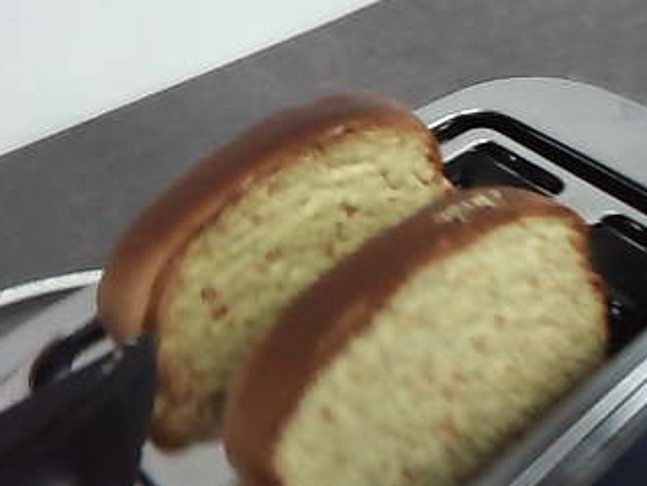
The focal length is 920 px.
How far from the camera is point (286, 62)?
28.08 inches

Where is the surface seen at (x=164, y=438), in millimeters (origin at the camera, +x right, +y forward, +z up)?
(-38, 235, -47)

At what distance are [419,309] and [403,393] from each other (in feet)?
0.06

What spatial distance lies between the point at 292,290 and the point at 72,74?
1.464ft

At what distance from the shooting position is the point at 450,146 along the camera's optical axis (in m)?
0.30

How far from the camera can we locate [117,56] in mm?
660

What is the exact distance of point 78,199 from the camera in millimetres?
610

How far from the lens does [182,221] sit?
235mm

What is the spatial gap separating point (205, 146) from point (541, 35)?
10.91 inches

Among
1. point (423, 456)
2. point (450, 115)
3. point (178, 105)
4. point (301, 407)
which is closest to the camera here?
point (301, 407)

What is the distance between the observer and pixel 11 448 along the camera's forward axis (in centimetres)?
10.4

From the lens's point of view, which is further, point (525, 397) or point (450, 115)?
point (450, 115)

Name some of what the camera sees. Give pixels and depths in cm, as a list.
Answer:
- bread (429, 386): 21.2 cm

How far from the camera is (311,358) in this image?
19.4cm

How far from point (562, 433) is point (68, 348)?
133 mm

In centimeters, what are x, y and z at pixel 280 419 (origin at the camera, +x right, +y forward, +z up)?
(-0.8, 19.5, -3.6)

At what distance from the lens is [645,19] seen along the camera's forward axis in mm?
710

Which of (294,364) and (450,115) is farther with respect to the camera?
(450,115)
